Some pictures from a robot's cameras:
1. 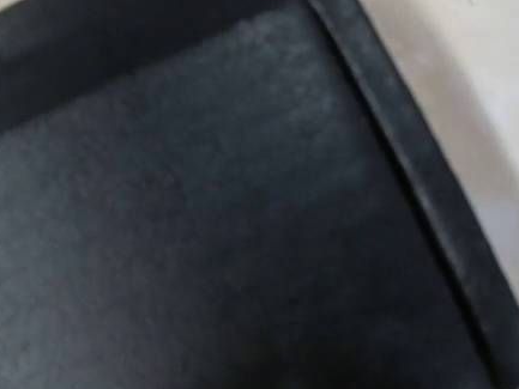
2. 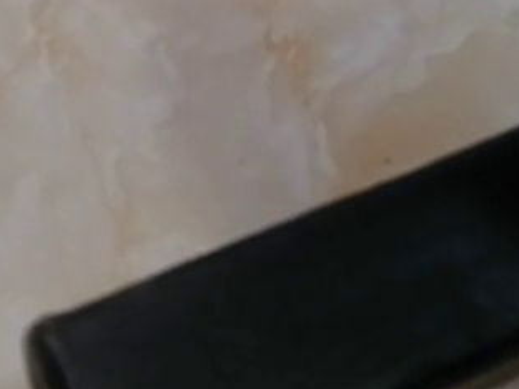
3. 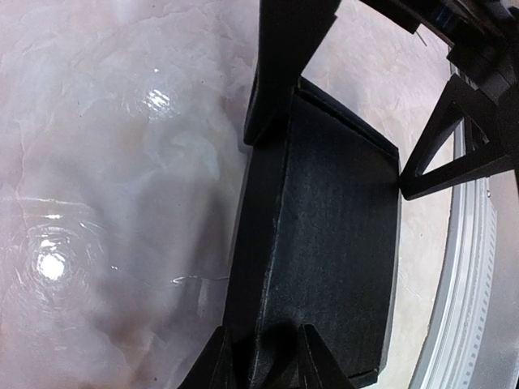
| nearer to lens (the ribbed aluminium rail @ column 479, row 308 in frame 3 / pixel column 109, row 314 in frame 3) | pixel column 109, row 314 in frame 3 |
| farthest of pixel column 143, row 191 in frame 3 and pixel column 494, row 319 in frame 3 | pixel column 494, row 319 in frame 3 |
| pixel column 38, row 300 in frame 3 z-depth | 0.08m |
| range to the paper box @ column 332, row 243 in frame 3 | 0.11m |
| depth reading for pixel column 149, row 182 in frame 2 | 0.19m |
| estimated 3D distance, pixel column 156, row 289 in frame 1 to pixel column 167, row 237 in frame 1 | 0.01m |
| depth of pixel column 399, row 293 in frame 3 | 0.18m |
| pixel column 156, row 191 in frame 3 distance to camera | 0.11m |
